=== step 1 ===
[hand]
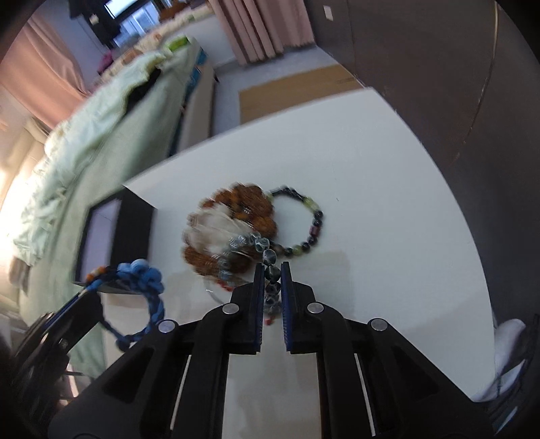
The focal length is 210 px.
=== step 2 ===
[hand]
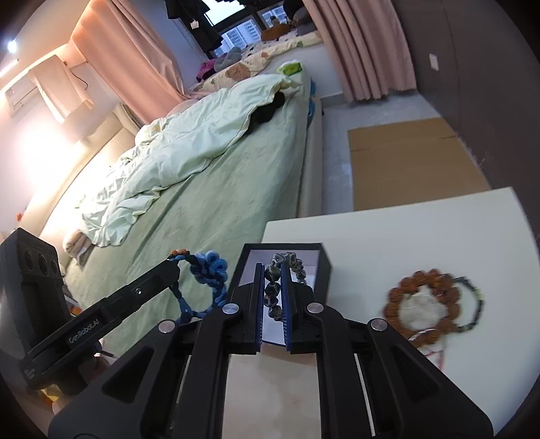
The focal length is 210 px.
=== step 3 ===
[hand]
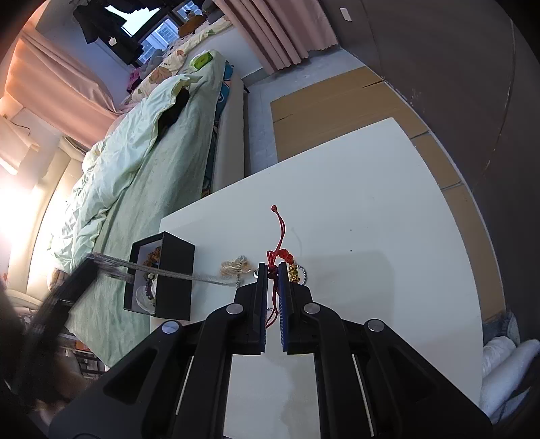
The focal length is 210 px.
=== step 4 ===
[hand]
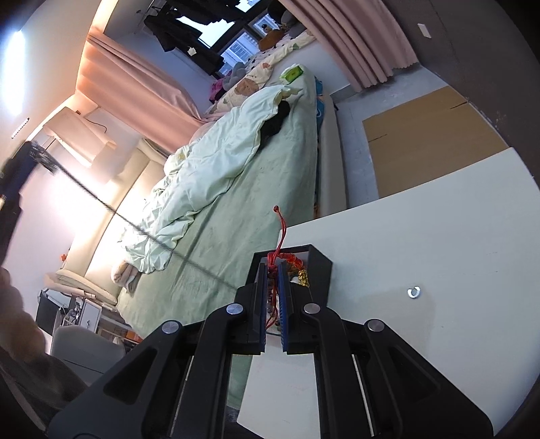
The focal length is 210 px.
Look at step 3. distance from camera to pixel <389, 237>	7 inches
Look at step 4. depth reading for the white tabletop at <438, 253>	7 inches
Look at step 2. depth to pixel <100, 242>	32 inches
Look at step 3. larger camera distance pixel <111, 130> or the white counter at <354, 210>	pixel <111, 130>
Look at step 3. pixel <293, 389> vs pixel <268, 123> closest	pixel <293, 389>
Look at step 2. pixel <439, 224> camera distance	8 inches
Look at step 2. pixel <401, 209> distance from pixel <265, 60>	63 inches
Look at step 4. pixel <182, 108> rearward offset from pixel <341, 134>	15 inches
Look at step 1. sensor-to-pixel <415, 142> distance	7 inches
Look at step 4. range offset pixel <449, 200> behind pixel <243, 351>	5 inches
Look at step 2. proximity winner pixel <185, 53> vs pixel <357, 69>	pixel <357, 69>
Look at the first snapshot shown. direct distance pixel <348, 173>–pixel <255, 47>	59 inches
